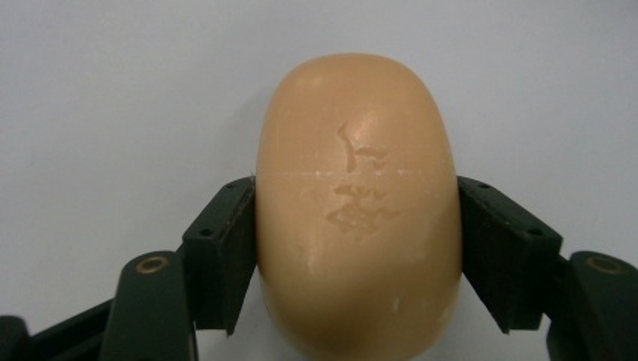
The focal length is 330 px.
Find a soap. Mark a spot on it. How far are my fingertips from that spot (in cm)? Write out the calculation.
Where the fingertips would meet: at (347, 202), depth: about 11.4 cm
Soap: at (357, 211), depth: about 7.6 cm
Forward = object depth - fingertip depth = 7.6 - 11.4 = -3.8 cm
Right of the fingertips: about -0.1 cm
Down from the fingertips: about 0.0 cm
Distance = sqrt(forward^2 + right^2 + down^2) = sqrt((-3.8)^2 + (-0.1)^2 + 0.0^2) = 3.8 cm
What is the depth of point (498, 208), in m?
0.077
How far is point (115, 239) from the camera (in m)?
0.121
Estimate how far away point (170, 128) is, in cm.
13.5
